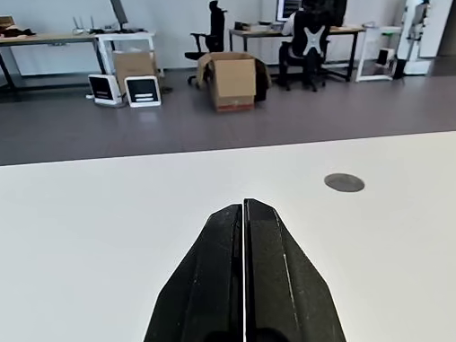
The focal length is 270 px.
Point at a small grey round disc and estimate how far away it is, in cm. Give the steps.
Position in the image: (343, 183)
Opposite edges: (324, 183), (363, 183)
Apparent size = 363 - 324 = 39 px
True size: about 5.5 cm
Distance = focal length * true size / apparent size = 270 * 5.5 / 39 = 38.1 cm
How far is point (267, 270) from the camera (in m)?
0.06
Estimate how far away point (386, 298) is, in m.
0.23
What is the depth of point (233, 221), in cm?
8.3
